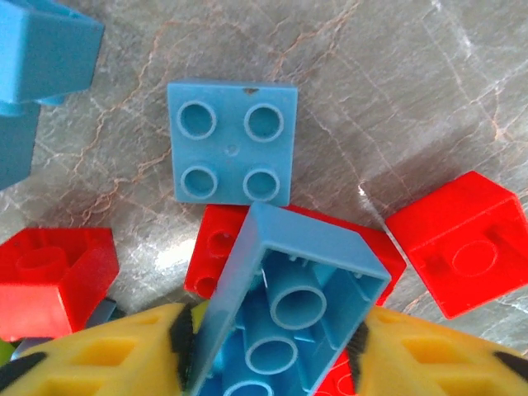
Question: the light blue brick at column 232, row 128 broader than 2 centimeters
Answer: Yep

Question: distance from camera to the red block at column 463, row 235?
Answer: 9.2 centimeters

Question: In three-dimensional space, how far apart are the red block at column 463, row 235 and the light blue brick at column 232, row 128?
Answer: 7.2 centimeters

